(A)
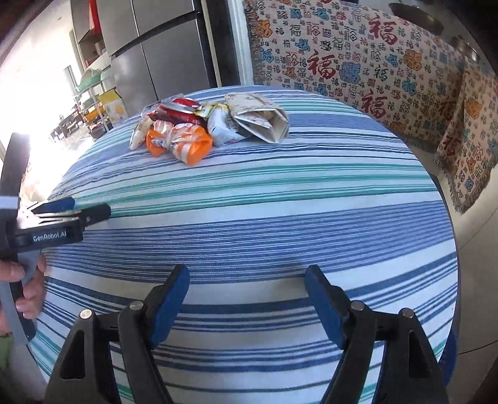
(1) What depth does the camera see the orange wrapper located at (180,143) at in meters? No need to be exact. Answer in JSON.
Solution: {"result_m": 0.19}
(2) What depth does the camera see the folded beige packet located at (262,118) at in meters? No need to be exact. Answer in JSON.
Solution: {"result_m": 0.19}
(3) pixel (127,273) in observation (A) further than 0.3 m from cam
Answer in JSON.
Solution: {"result": false}
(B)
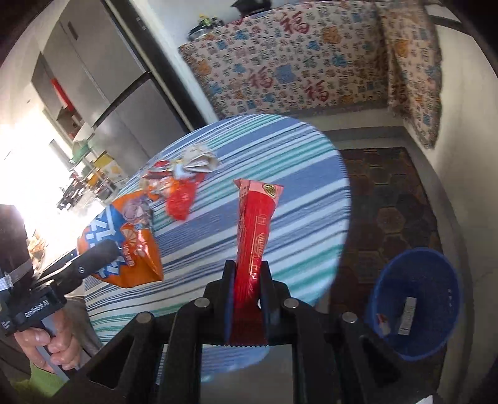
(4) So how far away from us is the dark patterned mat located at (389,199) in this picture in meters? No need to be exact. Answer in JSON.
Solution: {"result_m": 0.63}
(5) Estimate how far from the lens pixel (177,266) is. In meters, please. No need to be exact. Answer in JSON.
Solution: {"result_m": 0.25}
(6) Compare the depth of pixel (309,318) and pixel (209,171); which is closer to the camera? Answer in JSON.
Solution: {"result": "pixel (309,318)"}
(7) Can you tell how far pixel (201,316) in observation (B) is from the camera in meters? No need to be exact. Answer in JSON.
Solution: {"result_m": 0.07}
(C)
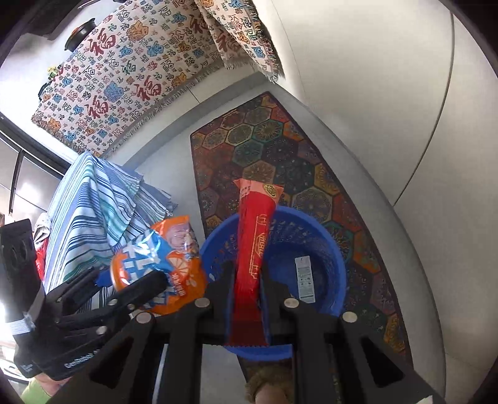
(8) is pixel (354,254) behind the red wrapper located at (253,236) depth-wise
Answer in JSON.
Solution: {"result": true}
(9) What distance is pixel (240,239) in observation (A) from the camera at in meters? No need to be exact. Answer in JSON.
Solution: {"result_m": 0.14}
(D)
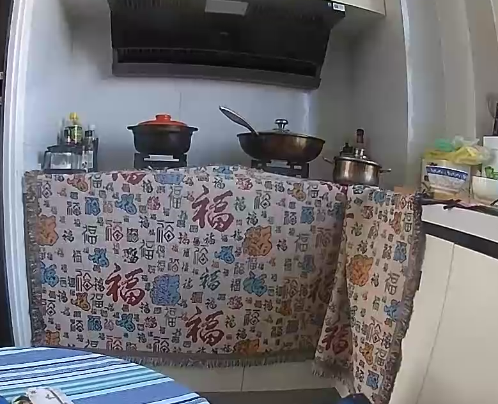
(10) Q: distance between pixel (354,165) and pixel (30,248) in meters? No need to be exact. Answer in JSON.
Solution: {"result_m": 0.99}
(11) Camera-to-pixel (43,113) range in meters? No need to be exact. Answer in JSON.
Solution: {"result_m": 1.08}
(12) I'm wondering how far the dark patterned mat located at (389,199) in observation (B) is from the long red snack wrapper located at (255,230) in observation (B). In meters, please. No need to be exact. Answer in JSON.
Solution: {"result_m": 0.78}
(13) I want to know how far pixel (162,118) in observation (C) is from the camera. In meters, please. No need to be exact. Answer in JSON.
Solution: {"result_m": 0.80}
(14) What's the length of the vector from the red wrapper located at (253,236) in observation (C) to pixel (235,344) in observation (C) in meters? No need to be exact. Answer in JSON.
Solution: {"result_m": 0.06}
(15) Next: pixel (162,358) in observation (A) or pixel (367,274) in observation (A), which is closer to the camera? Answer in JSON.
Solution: {"result": "pixel (162,358) in observation (A)"}
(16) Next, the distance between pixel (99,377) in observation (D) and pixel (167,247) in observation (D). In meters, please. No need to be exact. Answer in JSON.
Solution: {"result_m": 0.50}
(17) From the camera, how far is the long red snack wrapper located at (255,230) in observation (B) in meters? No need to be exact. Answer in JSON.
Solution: {"result_m": 0.11}
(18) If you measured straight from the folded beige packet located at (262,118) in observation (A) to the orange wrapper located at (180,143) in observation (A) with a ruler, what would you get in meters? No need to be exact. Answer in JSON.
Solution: {"result_m": 0.09}
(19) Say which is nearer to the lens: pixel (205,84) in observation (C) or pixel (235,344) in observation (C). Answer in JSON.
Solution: {"result": "pixel (235,344) in observation (C)"}
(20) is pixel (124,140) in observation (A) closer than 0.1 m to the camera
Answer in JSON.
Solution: {"result": false}
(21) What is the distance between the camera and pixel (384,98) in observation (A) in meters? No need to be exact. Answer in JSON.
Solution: {"result_m": 0.51}
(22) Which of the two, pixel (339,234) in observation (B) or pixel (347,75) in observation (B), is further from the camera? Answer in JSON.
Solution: {"result": "pixel (347,75) in observation (B)"}
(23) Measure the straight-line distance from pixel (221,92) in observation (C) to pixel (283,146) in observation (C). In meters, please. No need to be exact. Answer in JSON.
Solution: {"result_m": 0.47}
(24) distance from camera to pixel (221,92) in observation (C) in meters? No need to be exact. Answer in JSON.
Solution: {"result_m": 0.79}
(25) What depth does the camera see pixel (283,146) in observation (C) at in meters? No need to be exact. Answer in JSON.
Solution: {"result_m": 0.64}
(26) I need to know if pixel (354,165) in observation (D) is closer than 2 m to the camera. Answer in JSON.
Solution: {"result": true}
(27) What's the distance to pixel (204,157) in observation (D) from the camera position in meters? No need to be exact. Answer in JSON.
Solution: {"result_m": 1.55}
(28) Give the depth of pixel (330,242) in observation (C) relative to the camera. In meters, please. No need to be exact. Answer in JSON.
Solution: {"result_m": 0.24}
